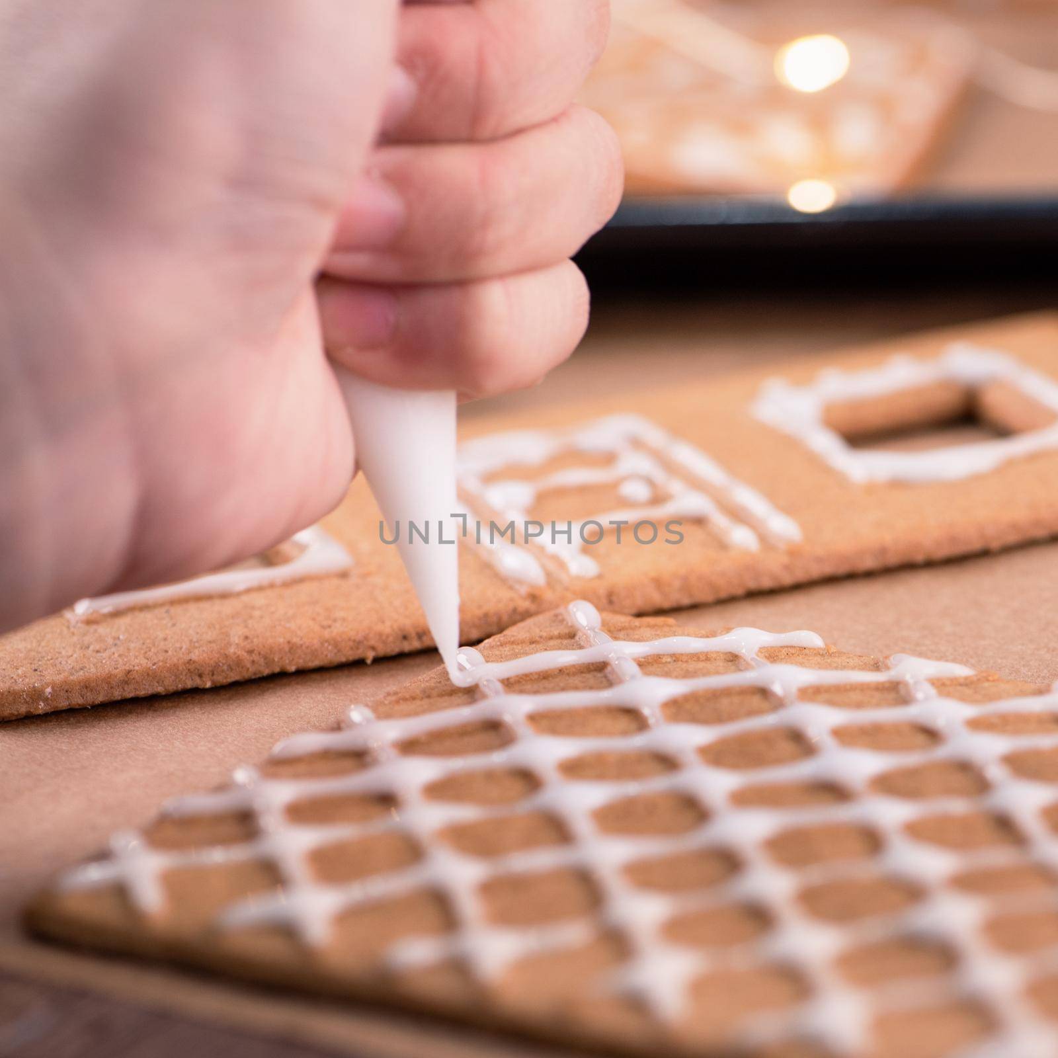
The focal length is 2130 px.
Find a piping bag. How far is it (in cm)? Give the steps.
Pixel: (415, 488)
Edges: (386, 386), (456, 682)
Size in the image = √((456 - 386)² + (682 - 386)²) = 304 px
True size ≈ 5.2 cm
Distance from the camera = focal length × true size / size in the image = 2130 × 5.2 / 304 = 36.4 cm
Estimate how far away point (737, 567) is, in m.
0.442
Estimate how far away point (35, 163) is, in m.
0.323
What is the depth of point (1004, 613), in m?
0.437
